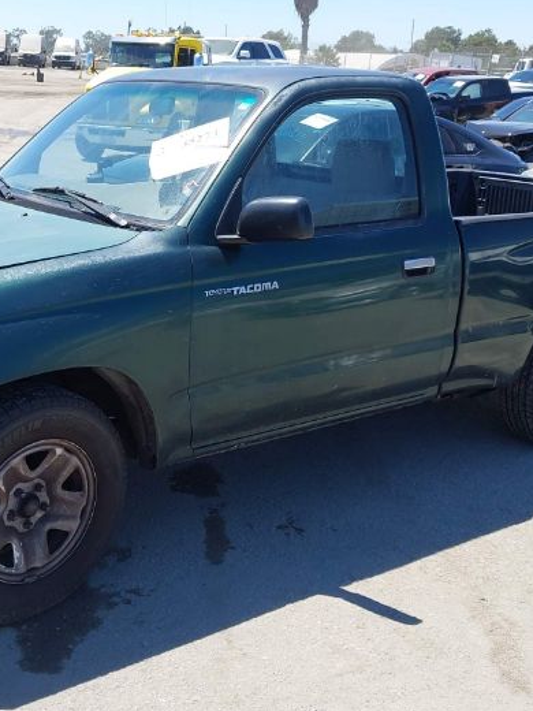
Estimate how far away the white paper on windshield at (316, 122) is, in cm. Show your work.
Edges: (301, 121), (337, 121)
Physical size ~ 15.6 cm
Apparent size = 337 - 301 = 36 px
Focal length ~ 970 px
Depth = focal length * physical size / apparent size = 970 * 15.6 / 36 = 420.3 cm
